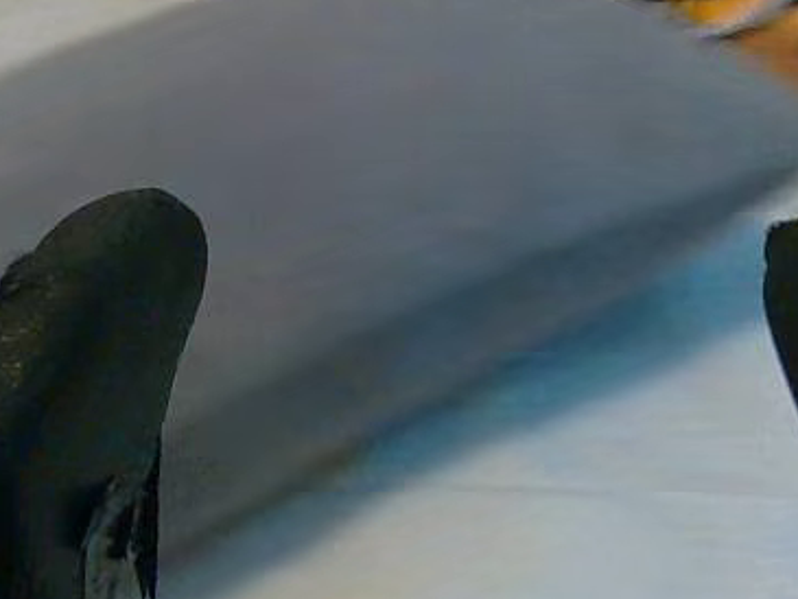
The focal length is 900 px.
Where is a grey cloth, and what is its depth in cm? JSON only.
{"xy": [436, 149], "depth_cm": 30.3}
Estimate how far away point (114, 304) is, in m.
0.08
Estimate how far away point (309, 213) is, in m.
0.29
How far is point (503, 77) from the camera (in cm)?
32.5
